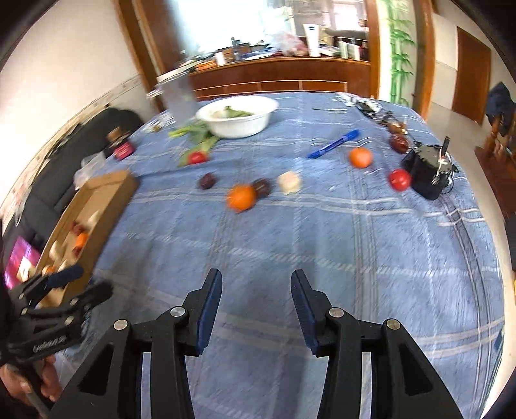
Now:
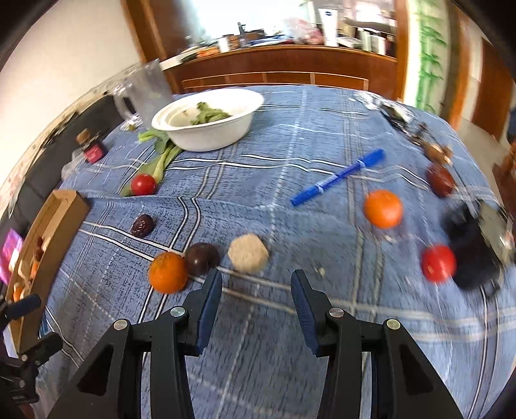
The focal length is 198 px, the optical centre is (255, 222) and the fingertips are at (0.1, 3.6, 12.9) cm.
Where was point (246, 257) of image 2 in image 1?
[290, 180]
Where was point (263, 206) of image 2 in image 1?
[293, 159]
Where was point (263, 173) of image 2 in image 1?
[285, 147]
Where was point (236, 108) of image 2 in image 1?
[256, 109]
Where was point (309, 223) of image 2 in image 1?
[321, 165]
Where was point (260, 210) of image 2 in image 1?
[291, 161]
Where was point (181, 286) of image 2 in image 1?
[250, 206]
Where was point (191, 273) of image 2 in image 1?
[257, 196]
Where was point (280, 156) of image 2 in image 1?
[293, 138]
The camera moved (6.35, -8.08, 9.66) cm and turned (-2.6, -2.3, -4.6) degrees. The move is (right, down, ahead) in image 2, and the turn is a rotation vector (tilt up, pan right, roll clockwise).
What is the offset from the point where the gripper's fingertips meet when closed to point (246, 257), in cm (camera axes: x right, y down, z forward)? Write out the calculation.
Match in image 1: (290, 180)
Lens distortion: small
Without the rotation = (290, 180) rotated by (2.6, 2.3, 4.6) degrees = (302, 173)
Disparity in y = 173 - 257 = -84 px
Pixels from centre = 173 - 222 = -49 px
Depth = (focal length × move down - pixels from centre × move ahead) / disparity = (198 × (-8.08) - (-49) × 9.66) / (-84) = (-1599.84 - (-473.34)) / (-84) = -1126.5 / (-84) = 13.4 cm
Right of the camera = (x - centre x) × depth / focal length = (246 - 255) × 13.4 / 198 = -0.6 cm
Down from the camera = (y - centre y) × depth / focal length = (257 - 222) × 13.4 / 198 = 2.4 cm
Offset = (right, down, depth) - fingertips = (-0.6, 2.4, 13.4) - (0.1, 3.6, 12.9) = (-0.7, -1.2, 0.5) cm
Would the fingertips close on that exact spot? maybe
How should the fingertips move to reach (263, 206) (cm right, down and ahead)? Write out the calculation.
Match in image 1: (293, 159)
Lens distortion: too large to triangulate
Estimated depth ≈ 15.7 cm
Right of the camera = (x - centre x) × depth / focal length = (263 - 255) × 15.7 / 198 = 0.6 cm
Down from the camera = (y - centre y) × depth / focal length = (206 - 222) × 15.7 / 198 = -1.3 cm
Offset = (right, down, depth) - fingertips = (0.6, -1.3, 15.7) - (0.1, 3.6, 12.9) = (0.5, -4.9, 2.8) cm
Would the fingertips close on that exact spot? no
